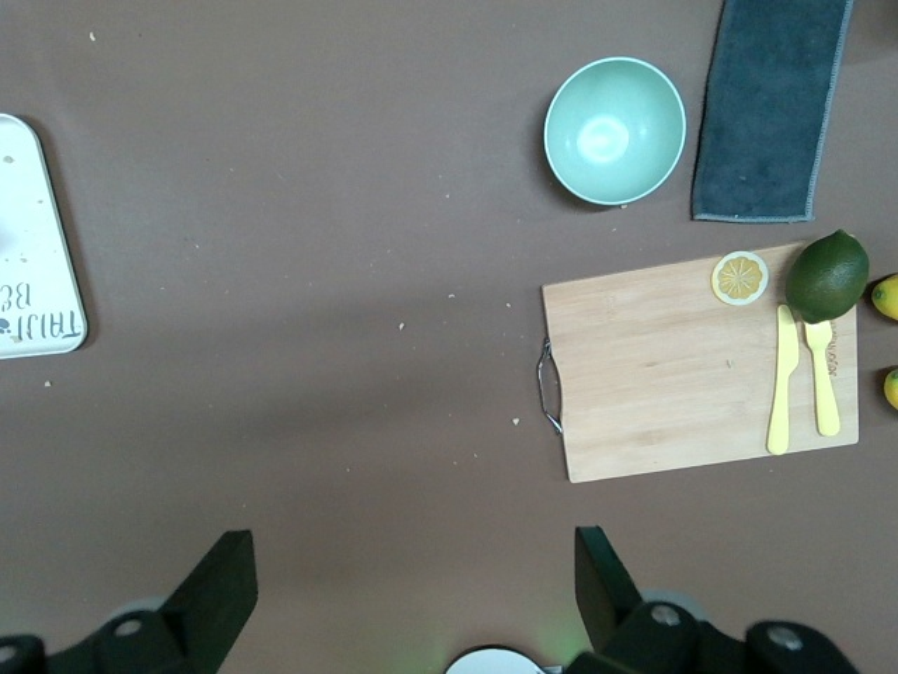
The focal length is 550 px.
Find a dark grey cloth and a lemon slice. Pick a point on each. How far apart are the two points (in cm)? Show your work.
Dark grey cloth: at (772, 106), depth ~ 54.6 cm
Lemon slice: at (738, 277), depth ~ 57.4 cm
Difference across the image ~ 17.2 cm
Depth difference = 57.4 - 54.6 = 2.8 cm
Distance = sqrt(difference across the image**2 + depth difference**2) = sqrt(17.2**2 + 2.8**2) = 17.4 cm
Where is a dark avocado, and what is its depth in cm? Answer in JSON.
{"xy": [825, 274], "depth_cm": 51.8}
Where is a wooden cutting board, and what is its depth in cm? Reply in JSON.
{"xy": [696, 362], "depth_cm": 60.0}
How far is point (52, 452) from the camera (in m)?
0.68
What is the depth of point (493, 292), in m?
0.61
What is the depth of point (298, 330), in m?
0.63
